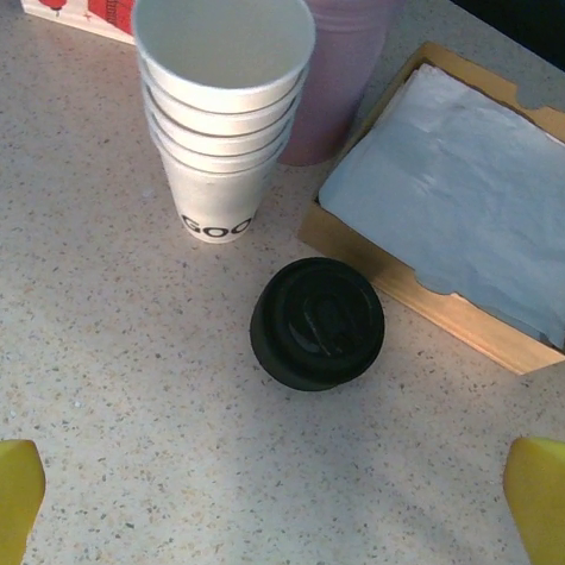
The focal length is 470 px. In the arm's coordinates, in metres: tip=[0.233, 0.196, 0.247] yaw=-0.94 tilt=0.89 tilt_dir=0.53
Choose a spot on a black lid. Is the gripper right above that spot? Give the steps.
Black lid: pixel (318, 322)
Spot straight below the gripper: (225, 488)
Error right in the image ≈ 0.055 m
Error up in the image ≈ 0.099 m
Image right, in the arm's axes = (cos(yaw), sin(yaw)) = (cos(-0.94), sin(-0.94)) = (0.590, -0.808)
Image up, in the arm's axes = (-sin(yaw), cos(yaw)) = (0.808, 0.590)
Move = error right × image right + error up × image up = 0.055 × (0.590, -0.808) + 0.099 × (0.808, 0.590) = (0.112, 0.014) m
Target = tip + move = (0.233, 0.196) + (0.112, 0.014) = (0.345, 0.210) m
Distance to move = √(0.112² + 0.014²) = 0.113 m
Lined up (within 0.02 m)? 0.113 ≥ 0.02, so no
